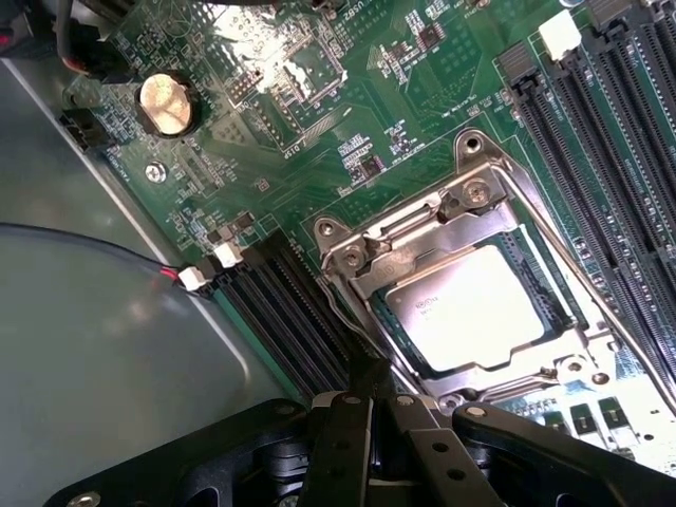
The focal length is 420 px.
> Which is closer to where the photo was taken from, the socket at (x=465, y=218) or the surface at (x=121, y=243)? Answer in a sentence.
That's the socket at (x=465, y=218).
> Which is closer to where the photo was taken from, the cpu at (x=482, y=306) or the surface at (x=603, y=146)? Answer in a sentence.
That's the surface at (x=603, y=146).
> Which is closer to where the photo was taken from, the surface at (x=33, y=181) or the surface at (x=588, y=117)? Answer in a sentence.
That's the surface at (x=588, y=117).
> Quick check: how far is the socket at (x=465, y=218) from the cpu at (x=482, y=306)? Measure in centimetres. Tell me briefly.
About 3.2 cm.
